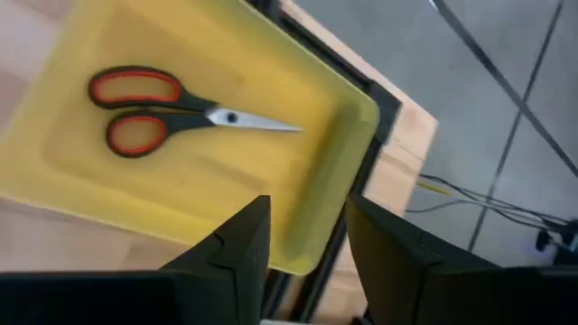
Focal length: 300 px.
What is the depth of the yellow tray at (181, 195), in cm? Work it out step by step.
Actual size ≈ 28.4 cm
Edge pixels: (38, 76), (361, 162)
Size in pixels = √((361 - 38)² + (162 - 76)²) = 334 px
Depth = focal length × actual size / size in pixels = 300 × 28.4 / 334 = 25.5 cm
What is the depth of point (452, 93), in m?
1.850
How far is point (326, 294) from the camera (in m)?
0.375
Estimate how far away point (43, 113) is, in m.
0.223
